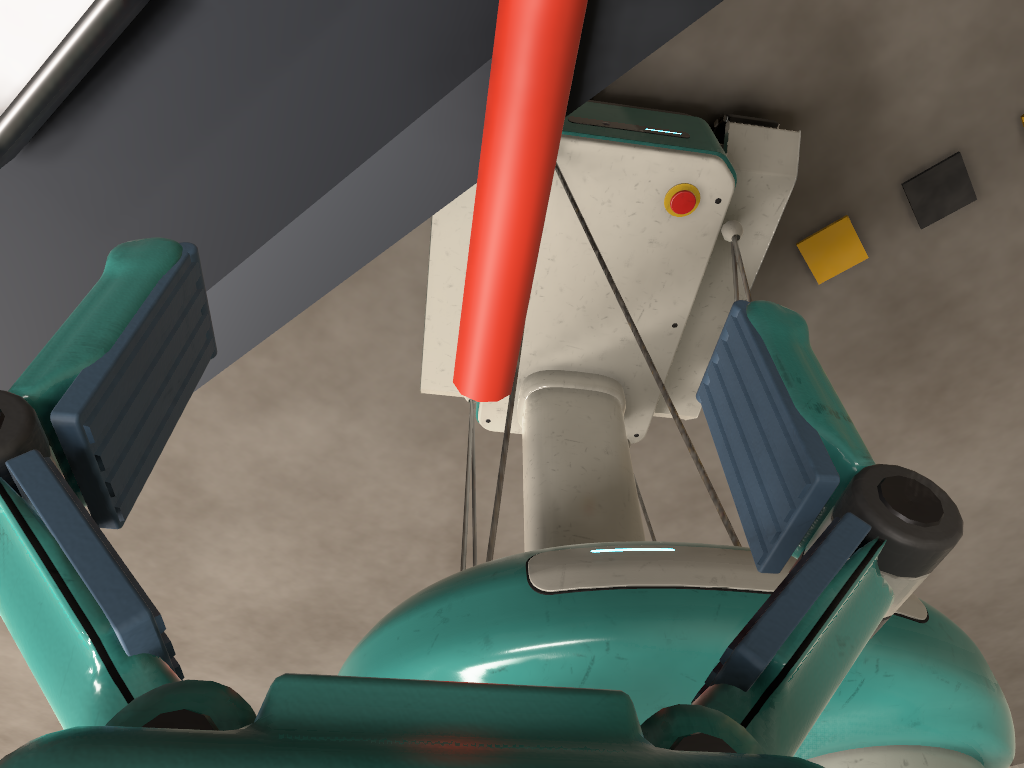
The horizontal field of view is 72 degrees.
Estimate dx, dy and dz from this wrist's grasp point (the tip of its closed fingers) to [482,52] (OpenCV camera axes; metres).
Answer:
(-0.001, -0.094, 0.091)

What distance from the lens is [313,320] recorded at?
4.359ft

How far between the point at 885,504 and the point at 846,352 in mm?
1421

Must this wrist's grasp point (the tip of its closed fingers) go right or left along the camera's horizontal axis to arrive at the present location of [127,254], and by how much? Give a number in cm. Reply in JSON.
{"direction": "left", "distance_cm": 5.5}

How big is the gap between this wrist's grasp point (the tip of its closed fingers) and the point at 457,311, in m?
1.003

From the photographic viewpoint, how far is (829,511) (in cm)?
10.9

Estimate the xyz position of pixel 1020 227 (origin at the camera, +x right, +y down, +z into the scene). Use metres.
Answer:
(0.867, -0.267, 1.207)

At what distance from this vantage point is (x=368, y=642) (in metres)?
0.507

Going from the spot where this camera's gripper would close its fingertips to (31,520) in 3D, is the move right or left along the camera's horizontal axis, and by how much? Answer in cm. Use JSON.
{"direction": "left", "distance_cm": 4.5}

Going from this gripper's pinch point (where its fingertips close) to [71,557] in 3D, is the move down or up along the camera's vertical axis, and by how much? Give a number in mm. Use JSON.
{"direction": "down", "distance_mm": 30}

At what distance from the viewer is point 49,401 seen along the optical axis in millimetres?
94

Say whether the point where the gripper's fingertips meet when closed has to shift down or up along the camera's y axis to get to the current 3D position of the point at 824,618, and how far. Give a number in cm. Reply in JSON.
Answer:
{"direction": "down", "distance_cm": 3.9}

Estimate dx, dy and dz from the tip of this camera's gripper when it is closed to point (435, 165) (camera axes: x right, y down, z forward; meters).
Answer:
(-0.019, -0.066, 0.115)

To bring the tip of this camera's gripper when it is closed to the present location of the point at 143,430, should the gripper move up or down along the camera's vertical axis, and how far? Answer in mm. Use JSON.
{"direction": "down", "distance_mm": 19}

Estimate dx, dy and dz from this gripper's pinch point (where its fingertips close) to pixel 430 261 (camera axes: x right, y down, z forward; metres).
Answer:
(-0.115, -0.173, 0.935)

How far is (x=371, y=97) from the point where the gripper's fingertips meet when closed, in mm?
136

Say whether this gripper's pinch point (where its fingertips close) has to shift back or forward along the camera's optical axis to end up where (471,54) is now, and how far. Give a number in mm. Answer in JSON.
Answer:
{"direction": "forward", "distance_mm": 91}

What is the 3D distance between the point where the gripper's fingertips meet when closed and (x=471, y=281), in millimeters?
126

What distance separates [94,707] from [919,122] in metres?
1.295

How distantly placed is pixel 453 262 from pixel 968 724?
82.7 centimetres
